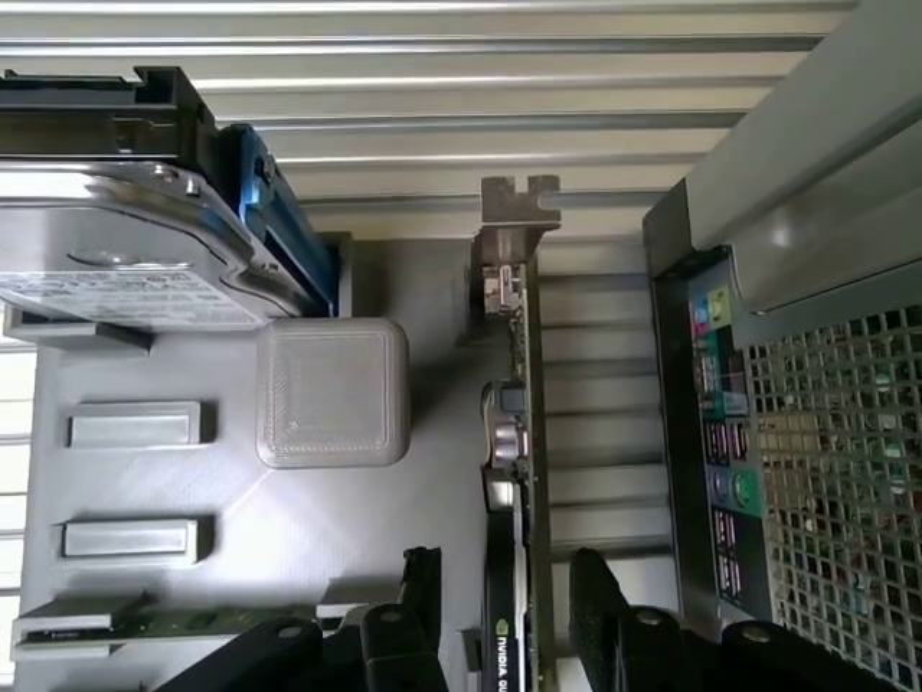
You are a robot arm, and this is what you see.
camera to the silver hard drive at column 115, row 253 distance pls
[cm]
I'd say 13.6 cm.
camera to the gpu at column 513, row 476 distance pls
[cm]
I'd say 17.4 cm.
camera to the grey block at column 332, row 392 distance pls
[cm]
I'd say 10.6 cm.
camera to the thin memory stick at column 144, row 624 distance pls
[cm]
I'd say 21.5 cm.
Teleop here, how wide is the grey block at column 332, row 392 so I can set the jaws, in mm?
It measures about 29 mm.
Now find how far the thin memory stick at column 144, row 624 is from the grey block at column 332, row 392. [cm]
It comes to 17.5 cm.
